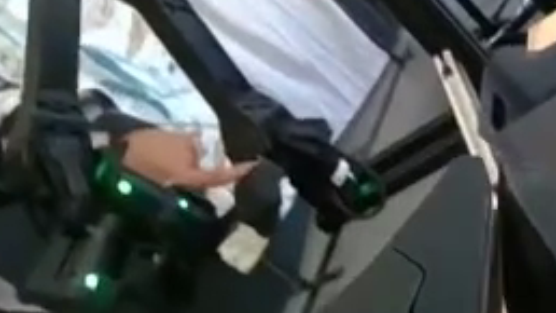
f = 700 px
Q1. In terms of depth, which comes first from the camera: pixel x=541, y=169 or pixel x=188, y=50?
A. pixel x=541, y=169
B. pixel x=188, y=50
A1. A. pixel x=541, y=169

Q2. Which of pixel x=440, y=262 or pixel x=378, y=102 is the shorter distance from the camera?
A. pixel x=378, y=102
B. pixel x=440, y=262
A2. B. pixel x=440, y=262

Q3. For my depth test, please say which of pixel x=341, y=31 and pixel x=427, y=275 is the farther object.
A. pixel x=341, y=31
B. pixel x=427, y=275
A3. A. pixel x=341, y=31

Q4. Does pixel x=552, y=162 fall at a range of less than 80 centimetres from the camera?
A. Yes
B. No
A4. A. Yes

